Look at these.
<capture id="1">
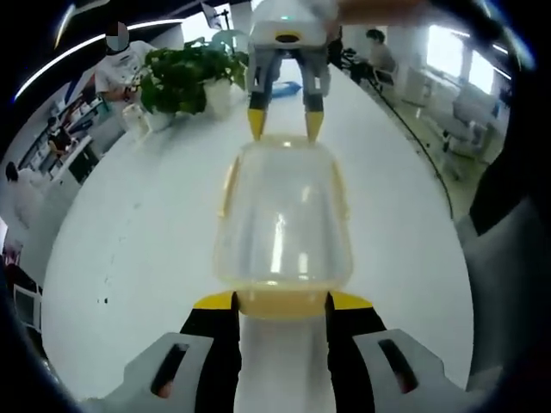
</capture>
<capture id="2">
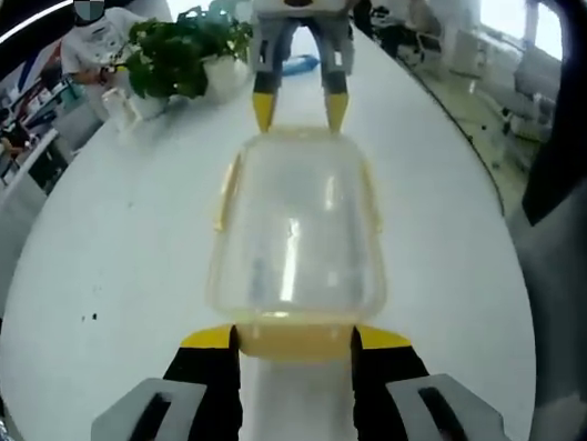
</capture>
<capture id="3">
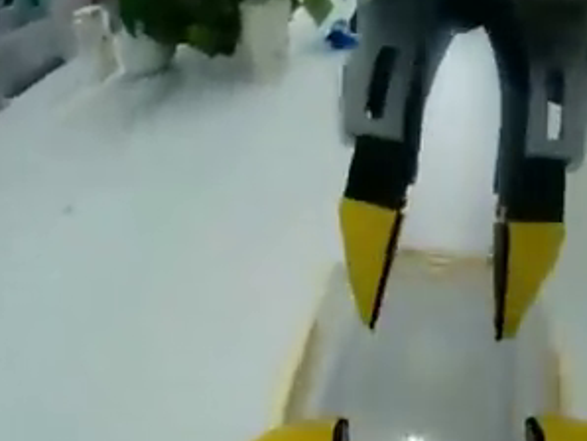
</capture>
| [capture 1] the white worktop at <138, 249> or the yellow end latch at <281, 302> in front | yellow end latch |
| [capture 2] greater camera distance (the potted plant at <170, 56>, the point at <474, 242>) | potted plant at <170, 56> |
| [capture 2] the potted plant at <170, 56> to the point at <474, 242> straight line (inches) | 25.2 |
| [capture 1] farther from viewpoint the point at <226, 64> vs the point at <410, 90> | point at <410, 90> |
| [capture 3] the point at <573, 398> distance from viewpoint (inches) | 7.3 |
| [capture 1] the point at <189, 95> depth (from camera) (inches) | 15.1 |
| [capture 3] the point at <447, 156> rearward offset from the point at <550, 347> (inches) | 6.7 |
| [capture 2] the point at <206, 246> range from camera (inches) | 11.0 |
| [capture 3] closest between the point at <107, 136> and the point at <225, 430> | point at <225, 430> |
